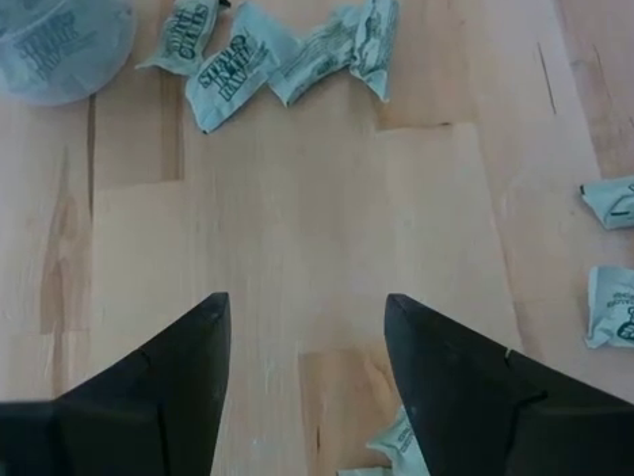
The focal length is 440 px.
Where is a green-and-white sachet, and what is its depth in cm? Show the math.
Position in the image: (188, 26)
Endpoints: (163, 23), (205, 46)
Apparent size = √((205 - 163)² + (46 - 23)²) = 48 px
Physical size ≈ 2.4 cm
Depth = focal length × physical size / apparent size = 440 × 2.4 / 48 = 22.0 cm
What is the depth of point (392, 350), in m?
0.100
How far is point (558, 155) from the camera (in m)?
0.186
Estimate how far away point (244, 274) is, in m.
0.187
